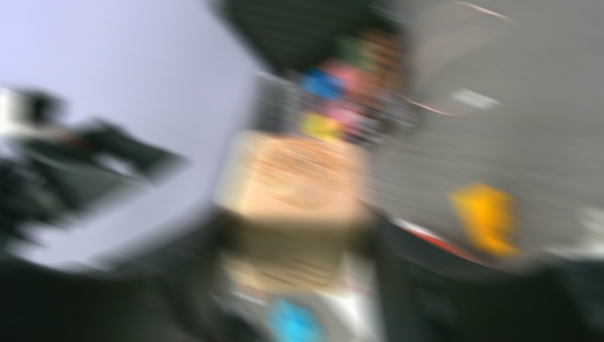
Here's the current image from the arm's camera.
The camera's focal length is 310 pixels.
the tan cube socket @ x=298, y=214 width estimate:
5.4 cm
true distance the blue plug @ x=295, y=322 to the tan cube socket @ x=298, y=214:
45.6 cm
